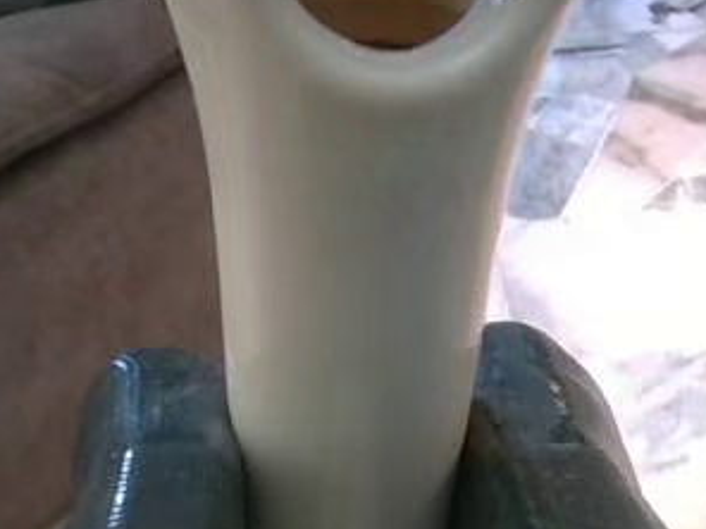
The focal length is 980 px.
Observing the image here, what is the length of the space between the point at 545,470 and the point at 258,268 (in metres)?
0.026

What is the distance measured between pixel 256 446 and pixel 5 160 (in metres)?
0.786

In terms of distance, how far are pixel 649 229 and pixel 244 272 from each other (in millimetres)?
1372

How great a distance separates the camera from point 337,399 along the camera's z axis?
73 mm

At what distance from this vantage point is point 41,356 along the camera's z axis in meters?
0.866

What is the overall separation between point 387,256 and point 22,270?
82.0 cm

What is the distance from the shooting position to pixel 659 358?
116.5 centimetres

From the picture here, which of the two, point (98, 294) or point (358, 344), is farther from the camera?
point (98, 294)

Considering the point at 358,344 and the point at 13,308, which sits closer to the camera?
the point at 358,344

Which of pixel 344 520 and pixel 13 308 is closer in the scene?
pixel 344 520

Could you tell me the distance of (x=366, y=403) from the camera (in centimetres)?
7.3

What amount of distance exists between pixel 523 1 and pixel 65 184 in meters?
0.826

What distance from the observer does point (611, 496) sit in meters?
0.071

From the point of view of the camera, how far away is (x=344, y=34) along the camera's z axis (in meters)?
0.074

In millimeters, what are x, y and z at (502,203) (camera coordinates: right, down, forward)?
(10, -4, 71)

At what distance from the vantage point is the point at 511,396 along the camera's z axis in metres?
0.086

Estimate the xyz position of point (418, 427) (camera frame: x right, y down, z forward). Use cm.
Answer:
(0.5, 1.3, 7.6)

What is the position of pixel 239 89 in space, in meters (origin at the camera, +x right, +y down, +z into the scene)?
(-0.007, -0.011, 0.063)

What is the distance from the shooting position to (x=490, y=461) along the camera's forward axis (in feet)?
0.258

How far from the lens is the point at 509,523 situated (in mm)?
71
